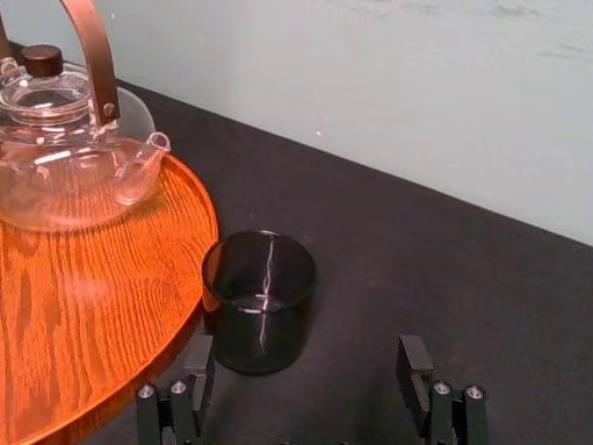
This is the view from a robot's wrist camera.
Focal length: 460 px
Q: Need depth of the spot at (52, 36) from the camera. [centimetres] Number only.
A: 62.0
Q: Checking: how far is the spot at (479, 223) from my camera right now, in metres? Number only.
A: 0.411
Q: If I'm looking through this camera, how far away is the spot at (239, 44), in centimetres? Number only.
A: 47.8
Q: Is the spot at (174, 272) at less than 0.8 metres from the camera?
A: yes
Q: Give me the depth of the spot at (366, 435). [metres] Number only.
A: 0.249
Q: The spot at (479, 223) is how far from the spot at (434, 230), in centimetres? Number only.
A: 4.7
